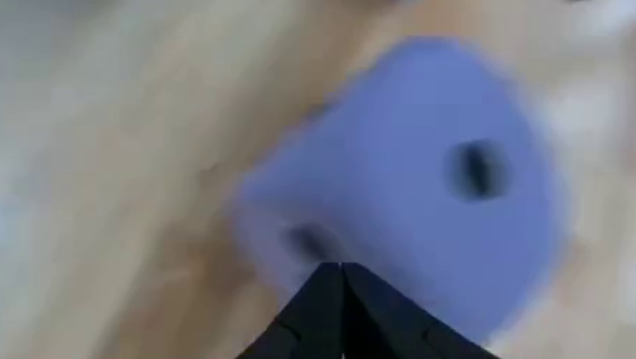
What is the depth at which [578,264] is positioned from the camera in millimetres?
273

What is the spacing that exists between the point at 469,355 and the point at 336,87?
167 millimetres

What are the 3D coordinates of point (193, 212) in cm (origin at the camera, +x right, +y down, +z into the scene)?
(-4.6, 1.2, 16.8)

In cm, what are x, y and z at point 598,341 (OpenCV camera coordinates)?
(16.3, 9.4, 26.6)

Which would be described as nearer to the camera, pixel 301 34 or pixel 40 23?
pixel 40 23

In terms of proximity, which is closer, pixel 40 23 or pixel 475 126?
pixel 475 126

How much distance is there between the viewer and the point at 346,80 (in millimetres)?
219

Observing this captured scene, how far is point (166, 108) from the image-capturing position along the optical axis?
0.566ft

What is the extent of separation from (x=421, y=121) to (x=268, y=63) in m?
0.098

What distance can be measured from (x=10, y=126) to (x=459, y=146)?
14.0 cm

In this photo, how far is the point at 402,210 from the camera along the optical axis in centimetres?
11.1

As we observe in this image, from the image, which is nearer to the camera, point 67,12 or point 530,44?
point 67,12

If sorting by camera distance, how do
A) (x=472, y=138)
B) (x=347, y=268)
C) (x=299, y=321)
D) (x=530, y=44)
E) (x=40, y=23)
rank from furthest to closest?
(x=530, y=44) → (x=40, y=23) → (x=472, y=138) → (x=347, y=268) → (x=299, y=321)

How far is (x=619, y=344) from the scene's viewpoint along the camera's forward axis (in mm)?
275

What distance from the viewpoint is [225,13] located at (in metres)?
0.195

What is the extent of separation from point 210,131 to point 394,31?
0.386 ft

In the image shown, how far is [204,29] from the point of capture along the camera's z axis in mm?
189

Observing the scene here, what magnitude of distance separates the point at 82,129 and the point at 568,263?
0.262 meters

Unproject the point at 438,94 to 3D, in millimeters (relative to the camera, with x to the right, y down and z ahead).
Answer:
(33, -23, 129)

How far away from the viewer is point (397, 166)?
4.49 inches

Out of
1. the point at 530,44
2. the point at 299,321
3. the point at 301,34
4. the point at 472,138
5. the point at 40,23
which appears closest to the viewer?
the point at 299,321

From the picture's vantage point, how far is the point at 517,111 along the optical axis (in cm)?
14.4

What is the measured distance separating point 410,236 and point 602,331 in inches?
9.03
